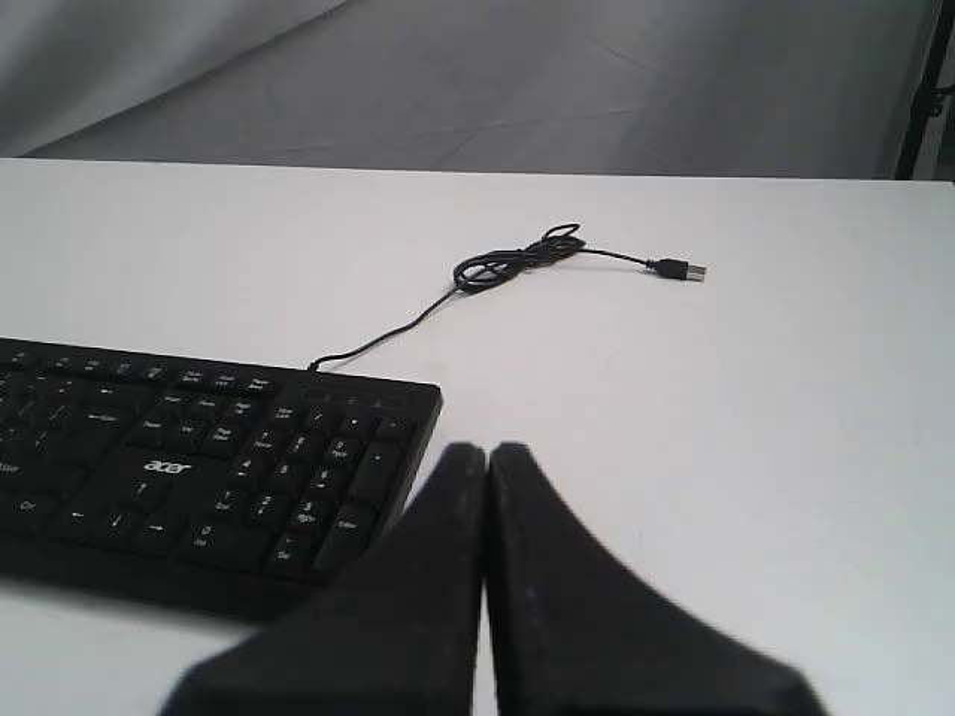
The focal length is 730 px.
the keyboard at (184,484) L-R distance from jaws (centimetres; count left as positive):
13.0
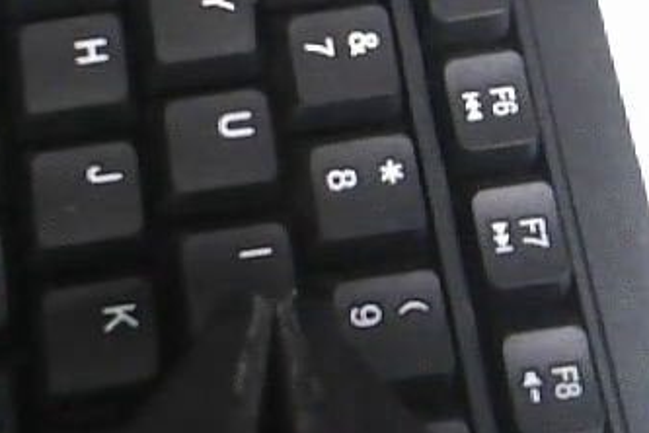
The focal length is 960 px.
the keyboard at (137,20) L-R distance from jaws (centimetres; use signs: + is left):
1.9
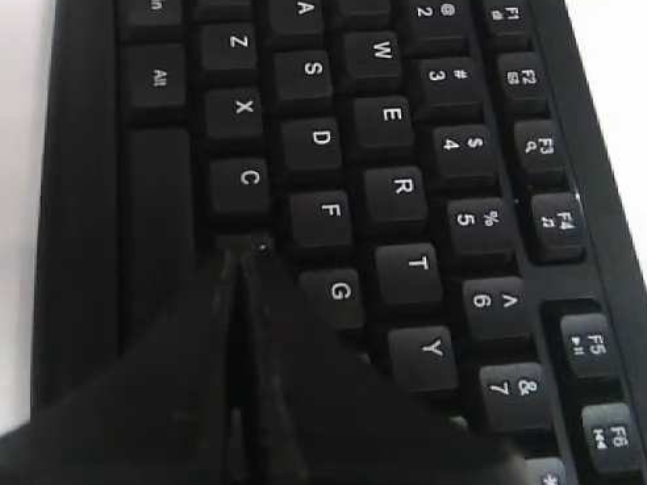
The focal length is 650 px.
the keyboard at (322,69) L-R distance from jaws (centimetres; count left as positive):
-2.4
